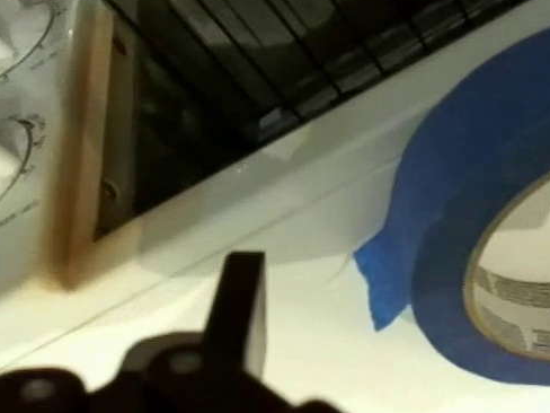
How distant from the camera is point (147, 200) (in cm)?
26.3

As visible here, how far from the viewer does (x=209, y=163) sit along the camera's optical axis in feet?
1.071

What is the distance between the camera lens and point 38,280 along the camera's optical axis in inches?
8.80

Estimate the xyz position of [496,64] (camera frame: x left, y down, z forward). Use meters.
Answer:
(-0.050, -0.032, 0.185)

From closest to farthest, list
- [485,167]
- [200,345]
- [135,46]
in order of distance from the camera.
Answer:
[200,345]
[485,167]
[135,46]

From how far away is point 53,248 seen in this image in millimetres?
229

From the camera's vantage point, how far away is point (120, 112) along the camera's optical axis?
0.278 m

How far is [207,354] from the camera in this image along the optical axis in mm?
119

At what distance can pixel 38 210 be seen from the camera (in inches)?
9.43

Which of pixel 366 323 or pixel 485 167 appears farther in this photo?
pixel 366 323

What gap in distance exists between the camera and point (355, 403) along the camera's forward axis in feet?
0.887

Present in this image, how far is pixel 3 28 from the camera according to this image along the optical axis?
1.015 feet

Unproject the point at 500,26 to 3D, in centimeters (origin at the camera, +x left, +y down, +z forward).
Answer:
(-5.3, -4.2, 19.0)

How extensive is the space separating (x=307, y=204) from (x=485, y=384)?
0.101 metres

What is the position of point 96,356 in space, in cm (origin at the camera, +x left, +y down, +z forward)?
(5.1, 4.3, 24.0)

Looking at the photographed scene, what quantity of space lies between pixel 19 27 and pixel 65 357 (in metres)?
0.136

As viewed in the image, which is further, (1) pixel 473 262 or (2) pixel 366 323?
(2) pixel 366 323

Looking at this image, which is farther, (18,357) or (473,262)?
(18,357)

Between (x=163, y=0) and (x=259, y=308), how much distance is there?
0.237 m

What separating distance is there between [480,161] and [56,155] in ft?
0.437

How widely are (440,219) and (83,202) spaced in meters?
0.108

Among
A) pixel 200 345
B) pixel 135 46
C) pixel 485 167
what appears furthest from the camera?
pixel 135 46
